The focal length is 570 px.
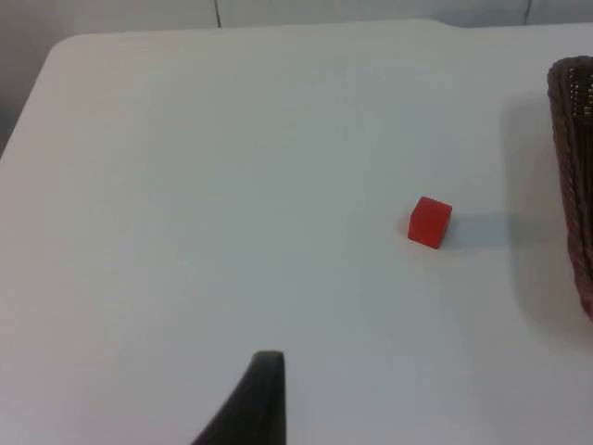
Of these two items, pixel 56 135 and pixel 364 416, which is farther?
pixel 56 135

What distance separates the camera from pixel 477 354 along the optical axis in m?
0.426

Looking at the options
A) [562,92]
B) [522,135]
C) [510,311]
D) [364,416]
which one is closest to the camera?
[364,416]

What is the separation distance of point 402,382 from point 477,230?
0.540 feet

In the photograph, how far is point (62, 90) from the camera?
0.662 meters

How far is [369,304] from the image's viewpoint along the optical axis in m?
0.457

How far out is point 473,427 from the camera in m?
0.391

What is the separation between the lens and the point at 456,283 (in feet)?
1.534

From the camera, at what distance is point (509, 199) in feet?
1.721

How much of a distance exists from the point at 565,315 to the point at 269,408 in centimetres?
40.6

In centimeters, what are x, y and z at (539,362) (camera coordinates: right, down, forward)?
(17.5, 9.5, 42.0)

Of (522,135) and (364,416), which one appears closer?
(364,416)

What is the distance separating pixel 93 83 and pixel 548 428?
22.94 inches

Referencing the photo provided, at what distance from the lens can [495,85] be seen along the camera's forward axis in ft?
2.088

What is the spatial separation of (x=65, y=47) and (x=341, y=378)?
0.559 metres

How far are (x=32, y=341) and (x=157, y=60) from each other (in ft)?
1.267

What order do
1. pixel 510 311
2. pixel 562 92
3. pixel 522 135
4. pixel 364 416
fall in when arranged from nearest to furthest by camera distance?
pixel 364 416 < pixel 510 311 < pixel 562 92 < pixel 522 135

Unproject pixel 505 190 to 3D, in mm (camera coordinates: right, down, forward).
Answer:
(191, -39, 533)

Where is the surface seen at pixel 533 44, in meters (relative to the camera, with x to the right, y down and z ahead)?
(0.278, -0.224, 0.685)

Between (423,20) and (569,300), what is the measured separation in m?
0.429

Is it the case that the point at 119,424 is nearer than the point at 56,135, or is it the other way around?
the point at 119,424

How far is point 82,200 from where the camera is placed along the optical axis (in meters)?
0.544

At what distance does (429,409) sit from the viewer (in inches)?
15.75
